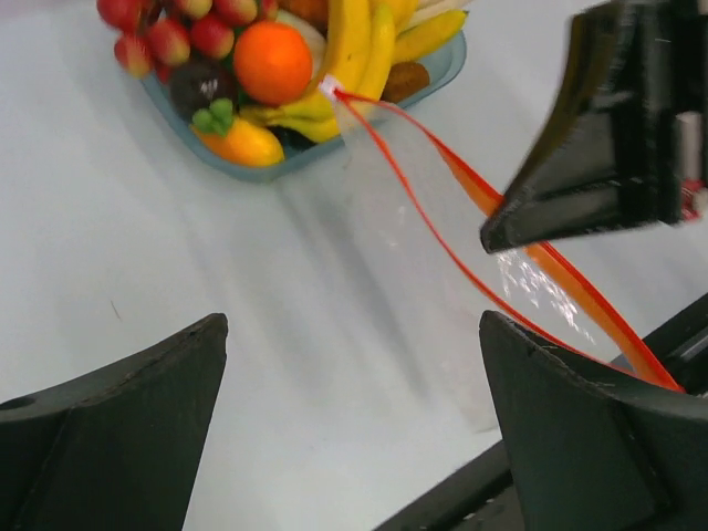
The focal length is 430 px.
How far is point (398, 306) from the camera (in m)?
0.491
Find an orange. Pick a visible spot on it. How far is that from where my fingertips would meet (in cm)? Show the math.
Where the fingertips would meet: pixel (352, 320), depth ~ 14.9 cm
Orange: pixel (271, 52), depth ~ 40.3 cm
Ahead = object depth - fingertip depth = 40.3 - 14.9 = 25.4 cm
Right of the fingertips ~ -7.9 cm
Down from the fingertips ~ -22.1 cm
Total distance = sqrt(ahead**2 + right**2 + down**2) = sqrt(25.4**2 + (-7.9)**2 + (-22.1)**2) = 34.6 cm
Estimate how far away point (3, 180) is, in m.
0.456
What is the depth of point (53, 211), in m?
0.455
